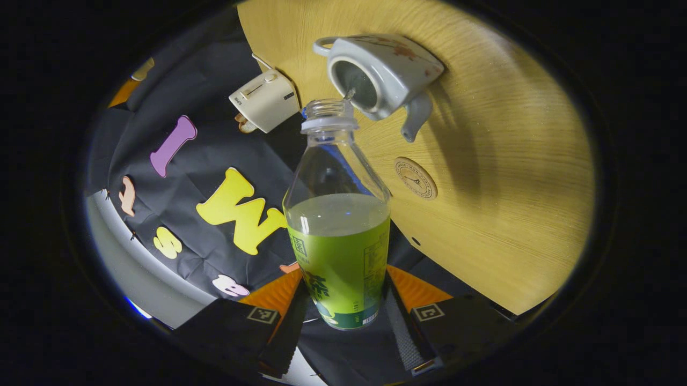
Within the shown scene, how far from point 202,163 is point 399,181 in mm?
696

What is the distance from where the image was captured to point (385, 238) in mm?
96

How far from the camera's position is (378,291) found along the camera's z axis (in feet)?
0.35

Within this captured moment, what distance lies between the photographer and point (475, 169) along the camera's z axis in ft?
0.51

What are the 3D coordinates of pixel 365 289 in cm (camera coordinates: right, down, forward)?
(1.4, 6.8, 9.5)

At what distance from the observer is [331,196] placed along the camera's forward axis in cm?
8.3

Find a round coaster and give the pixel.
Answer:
[416,178]

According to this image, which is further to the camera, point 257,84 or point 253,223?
point 253,223

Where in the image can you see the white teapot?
[384,72]

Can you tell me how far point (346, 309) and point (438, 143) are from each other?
8.68 inches

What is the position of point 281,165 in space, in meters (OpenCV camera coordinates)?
(-0.215, -0.125, 0.563)

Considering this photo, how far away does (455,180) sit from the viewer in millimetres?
208

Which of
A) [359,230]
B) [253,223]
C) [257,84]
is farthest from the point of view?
[253,223]

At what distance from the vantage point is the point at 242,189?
1.823 ft

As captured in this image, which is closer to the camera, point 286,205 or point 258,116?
point 286,205

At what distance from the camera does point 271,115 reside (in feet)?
1.26

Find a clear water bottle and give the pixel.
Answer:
[338, 252]

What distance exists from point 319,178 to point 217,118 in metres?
0.66

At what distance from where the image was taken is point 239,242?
1.975 feet

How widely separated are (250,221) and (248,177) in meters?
0.19
